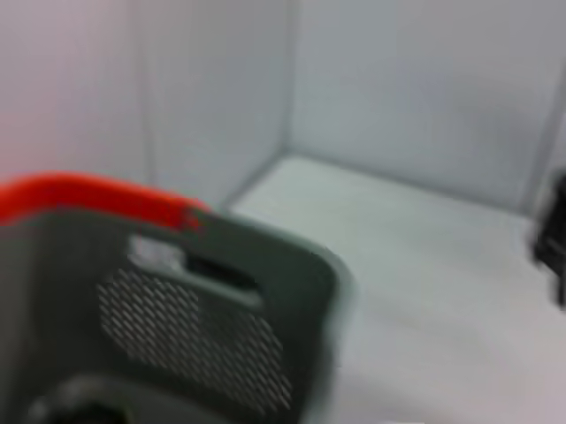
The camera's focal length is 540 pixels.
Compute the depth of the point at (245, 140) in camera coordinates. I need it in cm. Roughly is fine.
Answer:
About 76 centimeters.
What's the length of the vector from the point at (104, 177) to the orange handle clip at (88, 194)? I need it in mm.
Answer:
About 103 millimeters.
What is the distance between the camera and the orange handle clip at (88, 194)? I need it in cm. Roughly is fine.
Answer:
About 39 centimeters.
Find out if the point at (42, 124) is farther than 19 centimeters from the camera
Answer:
Yes.
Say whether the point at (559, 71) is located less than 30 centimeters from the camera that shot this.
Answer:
No.
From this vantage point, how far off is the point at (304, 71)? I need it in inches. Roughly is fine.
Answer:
About 33 inches.
